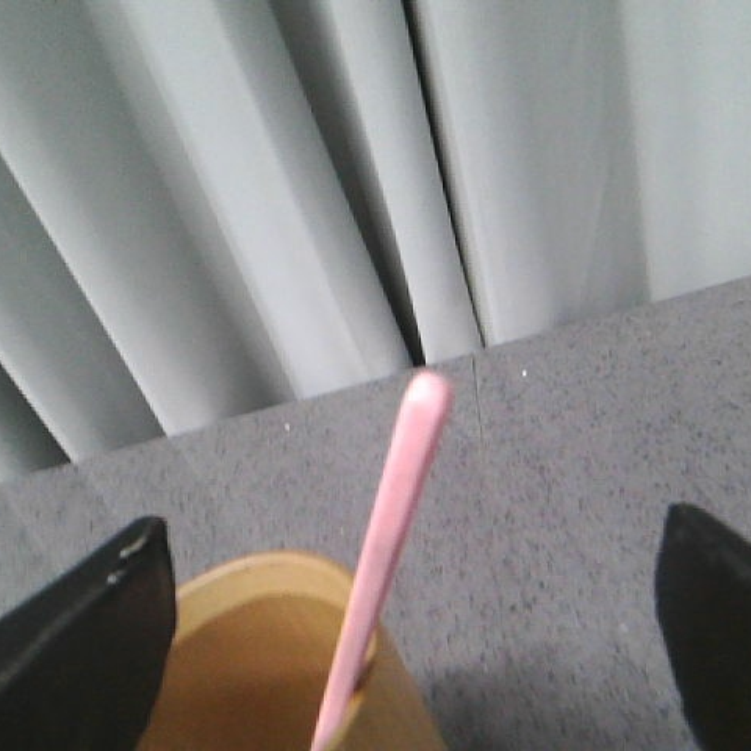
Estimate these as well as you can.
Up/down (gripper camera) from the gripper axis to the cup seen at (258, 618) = down
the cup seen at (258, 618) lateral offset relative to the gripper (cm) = left: 4.9
